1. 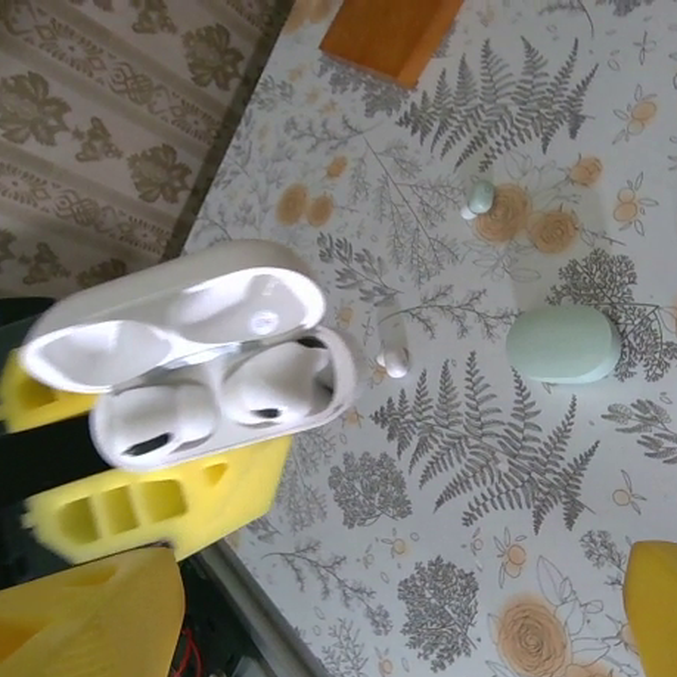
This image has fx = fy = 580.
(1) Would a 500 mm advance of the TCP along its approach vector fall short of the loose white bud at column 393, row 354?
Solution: No.
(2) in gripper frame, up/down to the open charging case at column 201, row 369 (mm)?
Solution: Up: 18 mm.
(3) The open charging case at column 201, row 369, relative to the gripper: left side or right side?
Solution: Left.
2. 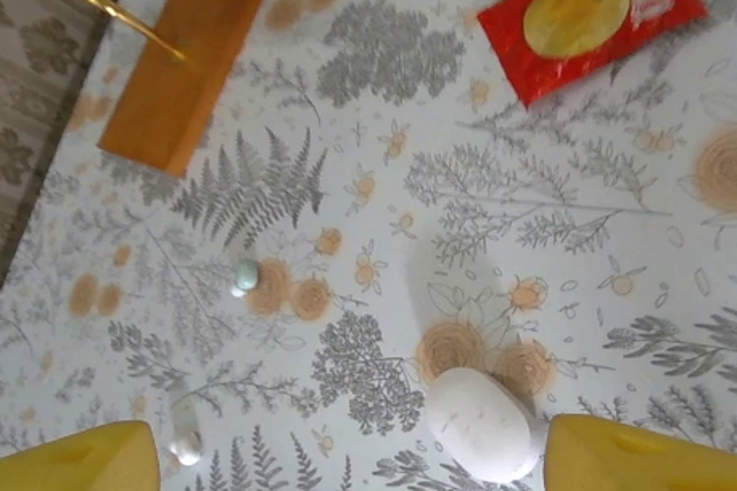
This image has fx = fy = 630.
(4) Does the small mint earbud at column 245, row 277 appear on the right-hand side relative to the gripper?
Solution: No.
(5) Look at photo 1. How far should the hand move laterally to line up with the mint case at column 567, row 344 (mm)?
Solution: Right: 89 mm.
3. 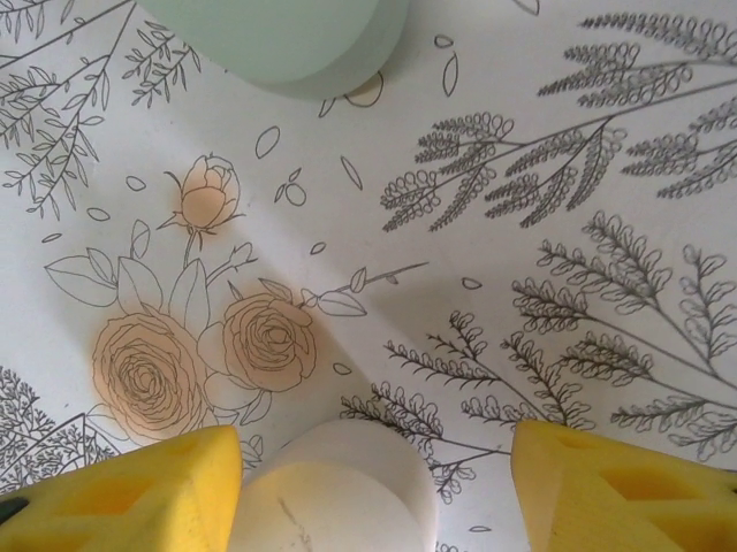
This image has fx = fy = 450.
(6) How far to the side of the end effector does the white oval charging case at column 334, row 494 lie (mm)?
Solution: Left: 8 mm.
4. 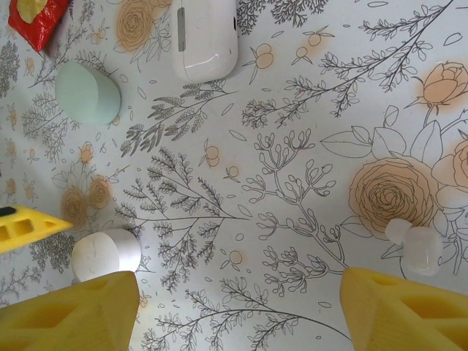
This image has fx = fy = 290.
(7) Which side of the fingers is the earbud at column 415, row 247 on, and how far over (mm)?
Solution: Right: 84 mm.
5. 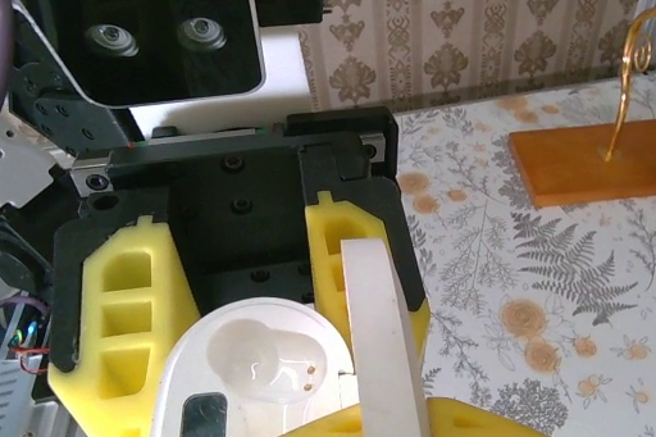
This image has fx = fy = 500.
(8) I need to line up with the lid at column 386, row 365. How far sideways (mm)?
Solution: Left: 3 mm.
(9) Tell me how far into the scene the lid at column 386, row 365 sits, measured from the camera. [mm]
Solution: 75 mm.
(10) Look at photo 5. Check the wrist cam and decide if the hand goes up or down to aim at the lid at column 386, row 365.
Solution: Up.
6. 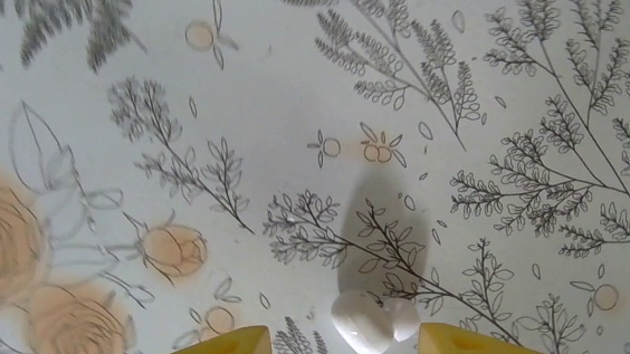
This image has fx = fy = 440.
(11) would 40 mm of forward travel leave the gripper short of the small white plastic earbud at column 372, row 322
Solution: No.
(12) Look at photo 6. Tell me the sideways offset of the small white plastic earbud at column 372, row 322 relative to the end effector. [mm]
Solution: Right: 8 mm.
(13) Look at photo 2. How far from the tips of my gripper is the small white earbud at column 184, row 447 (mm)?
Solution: 364 mm.
